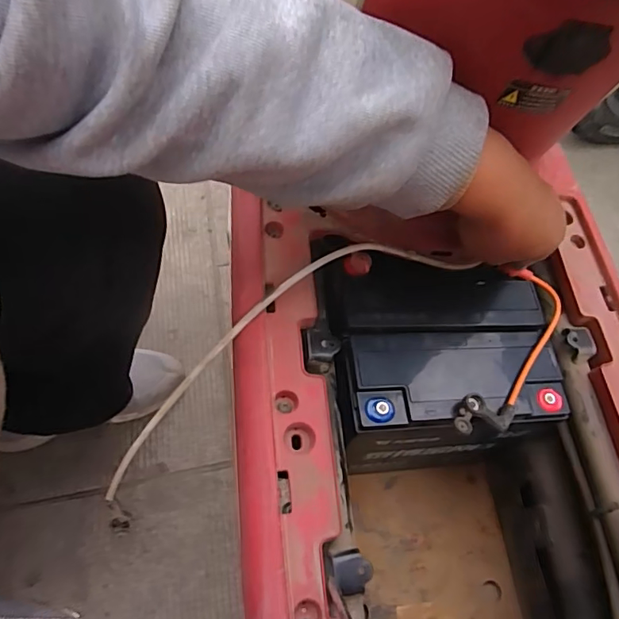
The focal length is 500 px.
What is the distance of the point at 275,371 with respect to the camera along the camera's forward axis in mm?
339

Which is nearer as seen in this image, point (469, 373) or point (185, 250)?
point (469, 373)

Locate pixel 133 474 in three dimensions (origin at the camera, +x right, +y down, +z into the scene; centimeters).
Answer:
(-21.6, 20.7, 63.0)

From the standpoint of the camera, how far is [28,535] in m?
0.596

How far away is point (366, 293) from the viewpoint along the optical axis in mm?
398

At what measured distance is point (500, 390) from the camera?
1.208 ft

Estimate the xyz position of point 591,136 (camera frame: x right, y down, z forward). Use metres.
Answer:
(0.484, -0.295, 0.844)

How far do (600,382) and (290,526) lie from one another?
27.2 centimetres

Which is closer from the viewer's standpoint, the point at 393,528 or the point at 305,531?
the point at 305,531

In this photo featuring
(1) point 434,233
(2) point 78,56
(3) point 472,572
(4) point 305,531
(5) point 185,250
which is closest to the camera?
(2) point 78,56

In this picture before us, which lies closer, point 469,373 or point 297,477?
point 297,477

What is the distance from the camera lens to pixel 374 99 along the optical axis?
0.240 metres

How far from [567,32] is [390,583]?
0.436 meters

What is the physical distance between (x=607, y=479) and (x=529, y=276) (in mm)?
175

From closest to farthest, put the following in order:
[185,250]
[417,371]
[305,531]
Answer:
[305,531]
[417,371]
[185,250]

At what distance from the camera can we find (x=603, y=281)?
0.427m

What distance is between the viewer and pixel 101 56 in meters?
0.211

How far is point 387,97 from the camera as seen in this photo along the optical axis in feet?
0.792

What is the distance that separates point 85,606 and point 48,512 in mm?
120

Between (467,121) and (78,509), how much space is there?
0.603m

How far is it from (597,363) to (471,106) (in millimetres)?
243

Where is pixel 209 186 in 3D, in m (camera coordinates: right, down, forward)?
(-0.162, -0.200, 0.854)

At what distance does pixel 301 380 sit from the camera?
1.111 ft
